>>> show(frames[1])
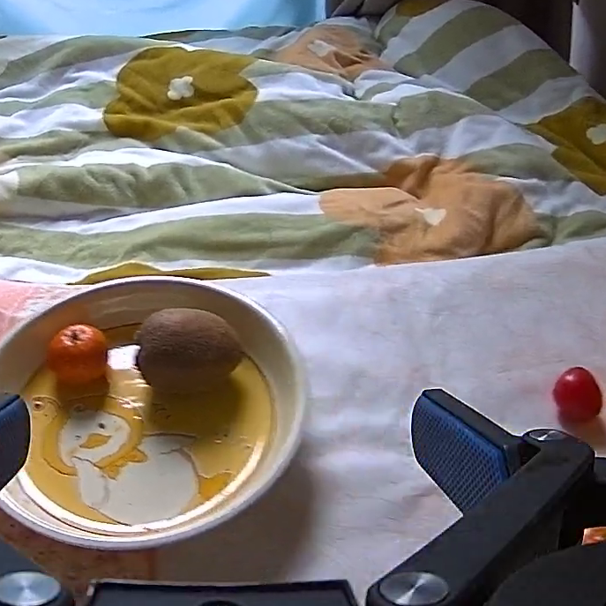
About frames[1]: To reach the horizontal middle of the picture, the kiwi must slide right.
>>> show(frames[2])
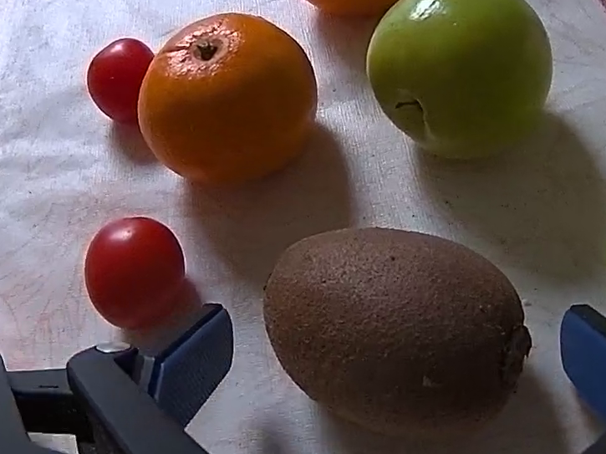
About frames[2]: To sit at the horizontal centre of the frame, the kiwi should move left.
